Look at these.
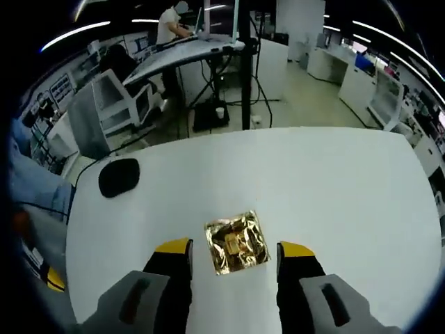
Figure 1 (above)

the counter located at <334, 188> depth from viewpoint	18.2 cm
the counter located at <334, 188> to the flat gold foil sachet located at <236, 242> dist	16.0 cm
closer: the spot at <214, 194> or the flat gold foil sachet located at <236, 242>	The flat gold foil sachet located at <236, 242>
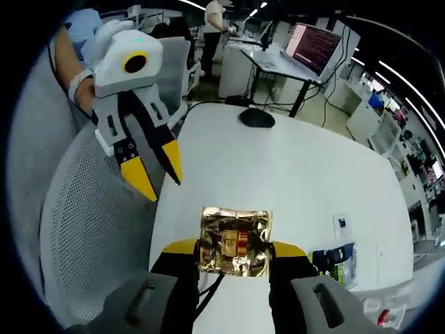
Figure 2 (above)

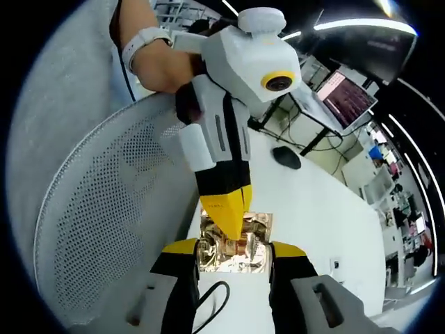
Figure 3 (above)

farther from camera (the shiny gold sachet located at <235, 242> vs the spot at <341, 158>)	The spot at <341, 158>
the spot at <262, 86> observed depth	9.5 cm
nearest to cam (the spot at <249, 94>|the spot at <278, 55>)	The spot at <278, 55>
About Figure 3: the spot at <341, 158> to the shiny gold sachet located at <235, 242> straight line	371.9 cm
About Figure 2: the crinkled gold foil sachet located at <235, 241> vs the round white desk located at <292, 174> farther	The round white desk
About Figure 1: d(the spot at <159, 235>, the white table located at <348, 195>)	27.4 cm
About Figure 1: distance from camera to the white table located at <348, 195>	17.4 cm
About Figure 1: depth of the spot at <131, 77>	19.6 cm
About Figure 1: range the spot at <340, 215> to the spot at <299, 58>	392.1 cm
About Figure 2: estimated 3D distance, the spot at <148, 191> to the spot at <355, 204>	46.0 cm
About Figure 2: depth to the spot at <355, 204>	29.6 cm
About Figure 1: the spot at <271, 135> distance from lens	24.2 cm
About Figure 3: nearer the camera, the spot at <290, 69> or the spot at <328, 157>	The spot at <290, 69>
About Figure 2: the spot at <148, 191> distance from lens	12.1 cm
